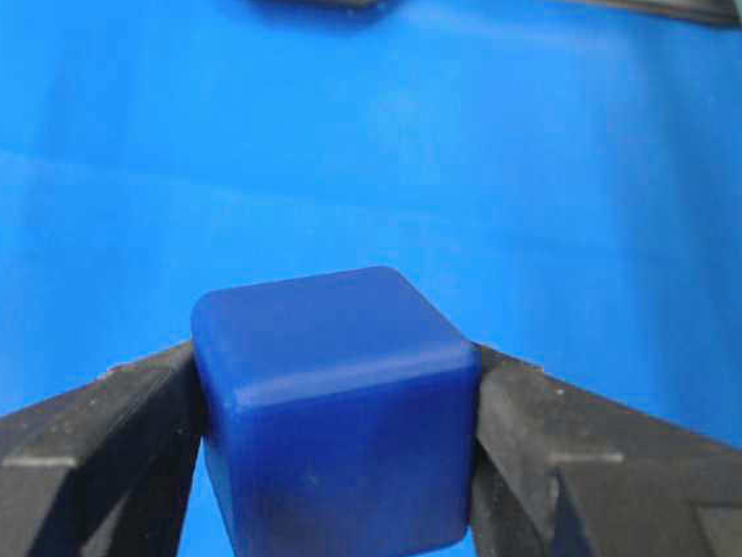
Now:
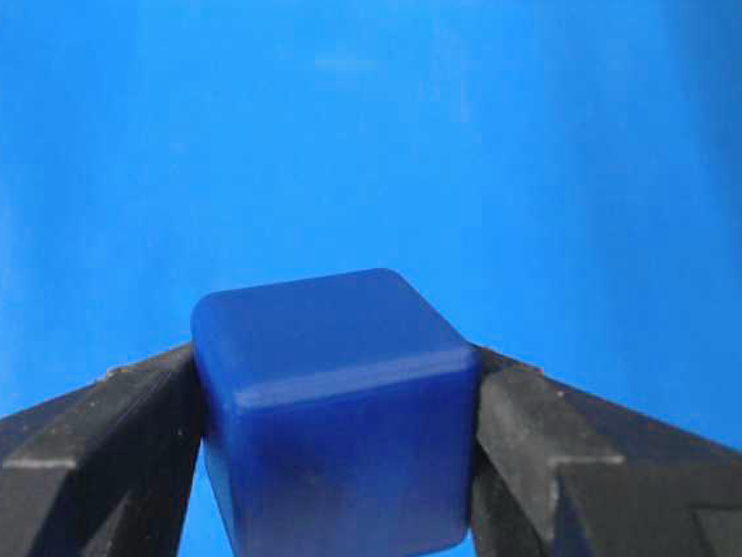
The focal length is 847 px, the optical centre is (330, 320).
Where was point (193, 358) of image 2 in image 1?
on the gripper
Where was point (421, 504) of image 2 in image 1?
moved
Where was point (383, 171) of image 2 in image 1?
hidden
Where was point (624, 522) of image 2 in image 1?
on the gripper
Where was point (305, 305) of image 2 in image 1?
moved
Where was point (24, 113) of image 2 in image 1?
[39, 310]
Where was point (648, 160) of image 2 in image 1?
hidden
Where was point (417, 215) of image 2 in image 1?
hidden
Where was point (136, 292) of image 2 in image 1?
hidden
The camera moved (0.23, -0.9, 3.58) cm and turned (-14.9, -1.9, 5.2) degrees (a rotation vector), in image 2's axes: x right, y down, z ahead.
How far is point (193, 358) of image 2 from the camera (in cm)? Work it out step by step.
Match in image 1: it moves with the camera, so can't triangulate
Estimated depth ~ 13.8 cm
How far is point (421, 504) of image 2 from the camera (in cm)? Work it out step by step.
Match in image 1: it moved, so can't triangulate
Estimated depth ~ 13.1 cm
